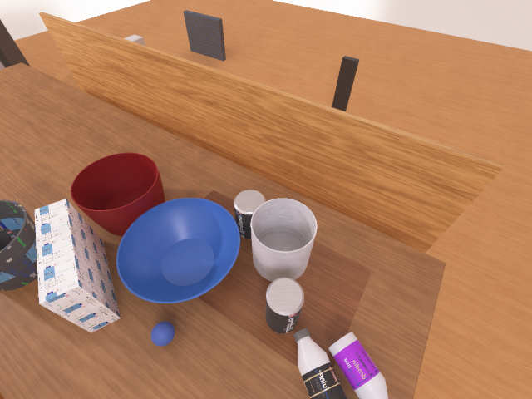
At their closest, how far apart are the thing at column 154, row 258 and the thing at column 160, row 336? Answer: Approximately 4 centimetres
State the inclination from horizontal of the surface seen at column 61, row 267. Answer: Approximately 0 deg
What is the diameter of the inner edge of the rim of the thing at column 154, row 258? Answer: Approximately 25 centimetres
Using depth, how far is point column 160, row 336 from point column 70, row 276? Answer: Approximately 18 centimetres
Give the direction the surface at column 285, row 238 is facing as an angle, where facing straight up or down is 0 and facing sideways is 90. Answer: Approximately 0 deg
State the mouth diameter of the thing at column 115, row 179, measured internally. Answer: Approximately 19 centimetres
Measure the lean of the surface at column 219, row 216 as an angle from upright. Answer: Approximately 33 deg
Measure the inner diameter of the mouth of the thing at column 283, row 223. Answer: Approximately 13 centimetres
